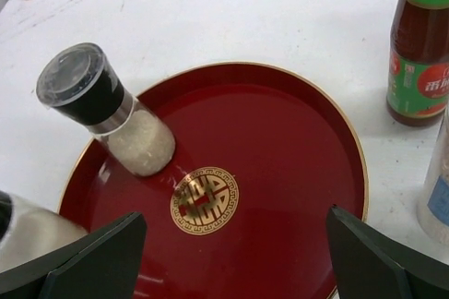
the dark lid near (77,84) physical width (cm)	5.6
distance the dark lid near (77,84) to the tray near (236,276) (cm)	19.8
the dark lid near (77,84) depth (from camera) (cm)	27.3
